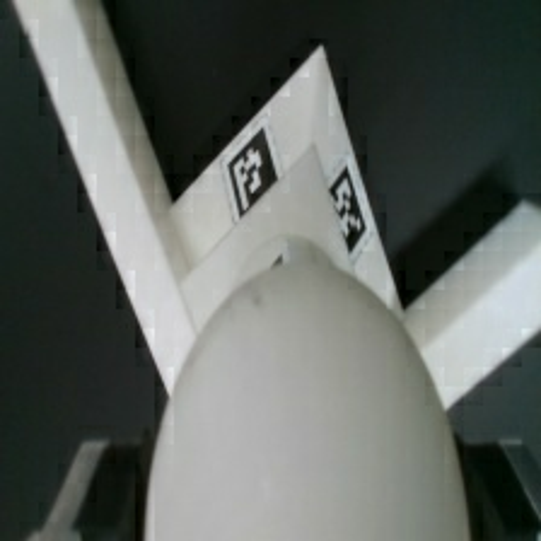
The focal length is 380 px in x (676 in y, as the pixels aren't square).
> Range to the point at (x=365, y=114) in mm? Number only.
185
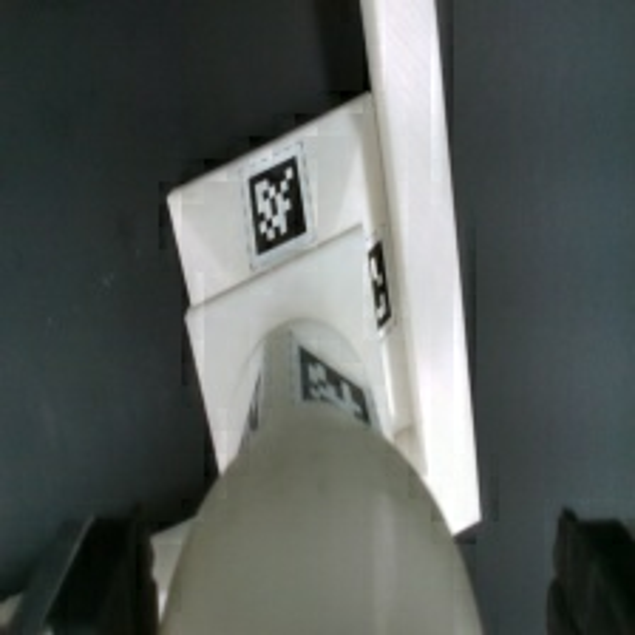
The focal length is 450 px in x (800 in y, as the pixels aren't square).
> Range to the point at (x=616, y=222) in mm? Number only.
202
